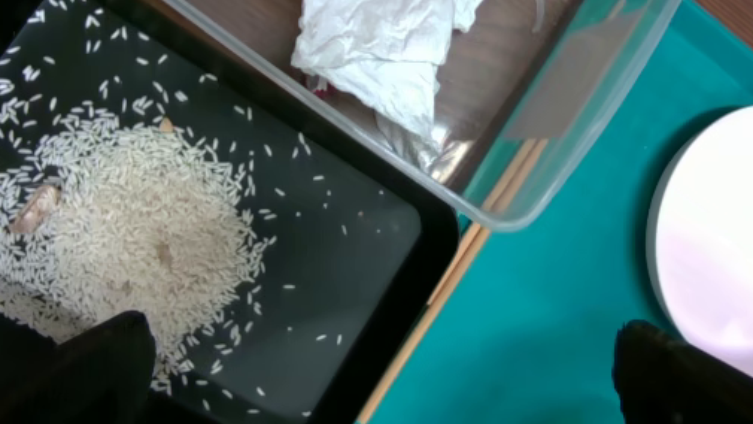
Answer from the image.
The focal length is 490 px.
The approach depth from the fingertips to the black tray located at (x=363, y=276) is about 0.162 meters.
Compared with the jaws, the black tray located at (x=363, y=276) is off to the left.
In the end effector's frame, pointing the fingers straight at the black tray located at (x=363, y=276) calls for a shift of 0.015 meters to the left and 0.114 meters down.
